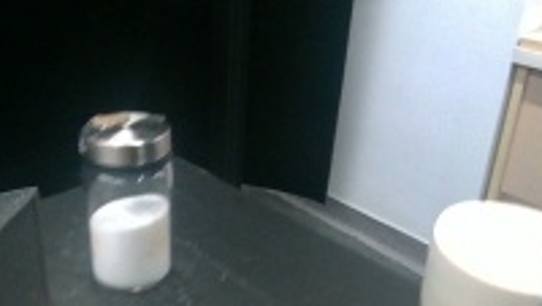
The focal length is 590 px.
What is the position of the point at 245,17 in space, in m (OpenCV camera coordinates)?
(-0.081, -0.409, 1.801)

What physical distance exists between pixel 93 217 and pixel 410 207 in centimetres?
170.6

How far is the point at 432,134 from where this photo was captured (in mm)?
1851

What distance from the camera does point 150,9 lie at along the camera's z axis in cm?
161.8

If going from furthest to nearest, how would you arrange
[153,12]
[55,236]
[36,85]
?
[153,12], [36,85], [55,236]

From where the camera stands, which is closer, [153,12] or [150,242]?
[150,242]

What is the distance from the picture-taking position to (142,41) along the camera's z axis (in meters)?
1.631

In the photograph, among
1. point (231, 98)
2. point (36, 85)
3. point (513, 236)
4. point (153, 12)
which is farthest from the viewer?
point (231, 98)

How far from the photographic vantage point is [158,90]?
171.6 cm

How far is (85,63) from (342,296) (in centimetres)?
128.2

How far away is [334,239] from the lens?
0.464 m

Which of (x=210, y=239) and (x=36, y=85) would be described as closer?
(x=210, y=239)

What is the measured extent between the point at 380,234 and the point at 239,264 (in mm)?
1700

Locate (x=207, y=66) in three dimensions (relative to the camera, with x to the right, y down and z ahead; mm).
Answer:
(-200, -267, 1830)

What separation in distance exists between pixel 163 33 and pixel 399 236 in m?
1.041

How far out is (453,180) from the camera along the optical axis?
72.04 inches

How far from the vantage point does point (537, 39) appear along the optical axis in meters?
1.587

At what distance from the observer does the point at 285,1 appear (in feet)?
5.988

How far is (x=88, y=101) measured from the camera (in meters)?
1.553

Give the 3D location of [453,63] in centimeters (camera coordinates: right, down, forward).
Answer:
(52.7, -25.8, 174.7)

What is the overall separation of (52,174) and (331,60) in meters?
0.936

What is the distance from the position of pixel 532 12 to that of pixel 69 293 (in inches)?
60.89

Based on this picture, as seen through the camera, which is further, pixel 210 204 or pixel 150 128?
pixel 210 204
